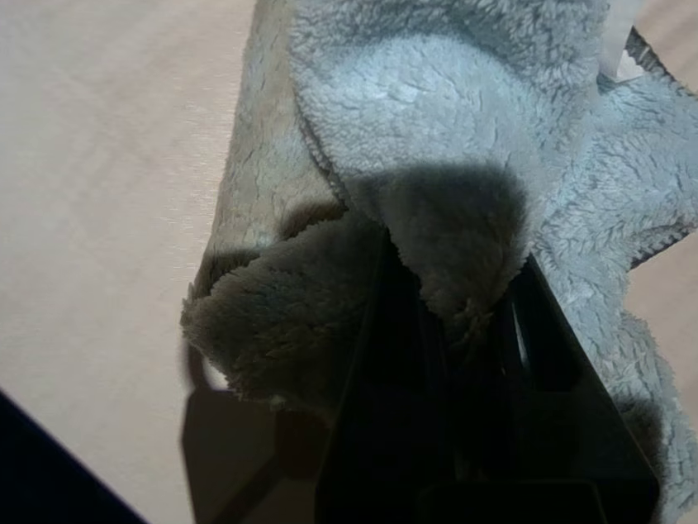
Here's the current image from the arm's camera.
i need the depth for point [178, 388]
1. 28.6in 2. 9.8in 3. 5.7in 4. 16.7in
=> 3.
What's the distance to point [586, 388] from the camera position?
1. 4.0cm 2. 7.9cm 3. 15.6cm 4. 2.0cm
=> 2.
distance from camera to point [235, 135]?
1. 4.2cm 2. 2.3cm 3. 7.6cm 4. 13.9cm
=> 4.
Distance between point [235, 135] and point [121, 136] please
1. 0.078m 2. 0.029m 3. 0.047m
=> 2.
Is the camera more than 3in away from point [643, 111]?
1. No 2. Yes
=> 2.
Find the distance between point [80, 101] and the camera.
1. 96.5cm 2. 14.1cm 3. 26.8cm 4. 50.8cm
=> 2.
